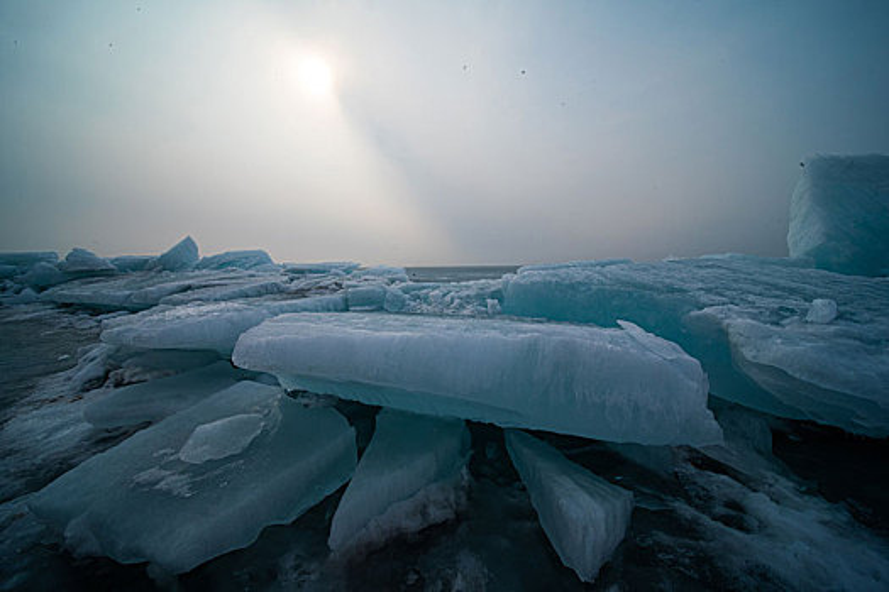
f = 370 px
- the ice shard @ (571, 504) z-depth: 99.3 cm.
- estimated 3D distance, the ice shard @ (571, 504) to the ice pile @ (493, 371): 42.6 cm.
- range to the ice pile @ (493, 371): 121.0 cm.
